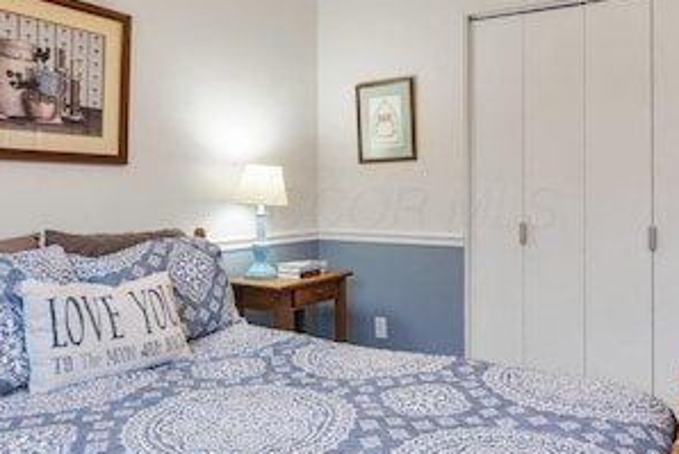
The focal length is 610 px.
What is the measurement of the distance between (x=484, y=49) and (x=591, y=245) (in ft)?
3.84

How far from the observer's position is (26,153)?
2.33 meters

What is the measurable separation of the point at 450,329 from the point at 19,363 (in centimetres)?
213

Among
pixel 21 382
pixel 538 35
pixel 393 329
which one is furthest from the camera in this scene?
pixel 393 329

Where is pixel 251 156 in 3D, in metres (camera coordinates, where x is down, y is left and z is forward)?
(-0.37, 0.43, 3.24)

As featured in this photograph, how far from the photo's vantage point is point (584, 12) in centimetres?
281

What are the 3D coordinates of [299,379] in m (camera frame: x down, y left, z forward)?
(0.43, 0.10, 1.75)

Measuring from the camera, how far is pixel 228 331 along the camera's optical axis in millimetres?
2302

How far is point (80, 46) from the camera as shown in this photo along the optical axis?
246 cm

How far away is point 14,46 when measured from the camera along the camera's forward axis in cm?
227

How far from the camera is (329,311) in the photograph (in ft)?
11.8

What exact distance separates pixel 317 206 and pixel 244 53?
1006 millimetres

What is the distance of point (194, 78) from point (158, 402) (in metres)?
1.76

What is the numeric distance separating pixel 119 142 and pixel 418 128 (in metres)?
1.51

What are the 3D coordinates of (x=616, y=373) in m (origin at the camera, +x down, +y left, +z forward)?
(0.70, -1.33, 2.79)

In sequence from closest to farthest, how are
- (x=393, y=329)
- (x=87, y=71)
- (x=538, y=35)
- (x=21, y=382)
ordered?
(x=21, y=382) → (x=87, y=71) → (x=538, y=35) → (x=393, y=329)

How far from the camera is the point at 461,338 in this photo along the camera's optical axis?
3.24 meters

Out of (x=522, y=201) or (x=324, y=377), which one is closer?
(x=324, y=377)

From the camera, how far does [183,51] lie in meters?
2.87

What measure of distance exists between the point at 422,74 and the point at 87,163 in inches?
68.3

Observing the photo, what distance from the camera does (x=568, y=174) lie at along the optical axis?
2.89 m

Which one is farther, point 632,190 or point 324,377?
point 632,190

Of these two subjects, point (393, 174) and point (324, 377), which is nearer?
point (324, 377)
